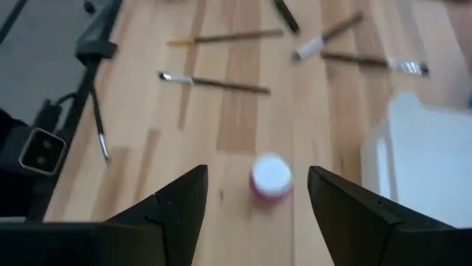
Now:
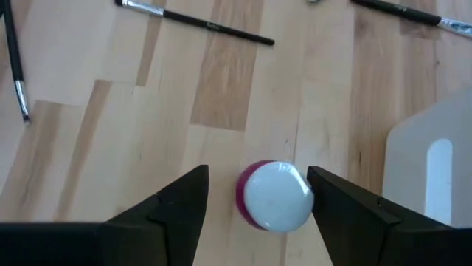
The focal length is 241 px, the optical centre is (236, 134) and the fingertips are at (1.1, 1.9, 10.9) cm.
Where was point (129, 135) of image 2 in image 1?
[174, 164]
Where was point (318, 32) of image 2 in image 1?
[301, 80]
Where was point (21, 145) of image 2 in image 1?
[104, 178]
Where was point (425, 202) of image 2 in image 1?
[380, 185]
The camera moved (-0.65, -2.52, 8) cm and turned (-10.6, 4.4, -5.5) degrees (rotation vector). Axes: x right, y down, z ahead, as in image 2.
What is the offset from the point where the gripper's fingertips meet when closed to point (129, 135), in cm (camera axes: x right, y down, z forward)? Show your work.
In image 1: (174, 164)
Lens distortion: small
With the camera's turn undone = (174, 164) rotated by (10.6, -4.4, 5.5) degrees = (154, 112)
Parallax in x = 154 - 129 = 25 px
Pixels from centre = 154 - 236 = -82 px
Depth = (focal length * move right - pixels from centre * move ahead) / parallax = (241 * (-0.65) - (-82) * 8) / 25 = (-156.65 - (-656)) / 25 = 499.35 / 25 = 20.0 cm
Right of the camera = (x - centre x) * depth / focal length = (129 - 236) * 20.0 / 241 = -8.9 cm
Down from the camera = (y - centre y) * depth / focal length = (135 - 134) * 20.0 / 241 = 0.1 cm
Offset = (right, down, depth) - fingertips = (-8.9, 0.1, 20.0) - (1.1, 1.9, 10.9) = (-10.0, -1.8, 9.1) cm
Between the fingers? no
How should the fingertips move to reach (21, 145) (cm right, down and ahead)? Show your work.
In image 1: (104, 178)
Lens distortion: small
With the camera's turn undone = (104, 178) rotated by (10.6, -4.4, 5.5) degrees = (79, 120)
Parallax in x = 79 - 21 = 58 px
Pixels from centre = 79 - 236 = -157 px
Depth = (focal length * move right - pixels from centre * move ahead) / parallax = (241 * (-0.65) - (-157) * 8) / 58 = (-156.65 - (-1256)) / 58 = 1099.35 / 58 = 19.0 cm
Right of the camera ≈ -17.2 cm
Down from the camera ≈ 0.9 cm
Offset = (right, down, depth) - fingertips = (-17.2, 0.9, 19.0) - (1.1, 1.9, 10.9) = (-18.3, -1.0, 8.1) cm
Between the fingers? no
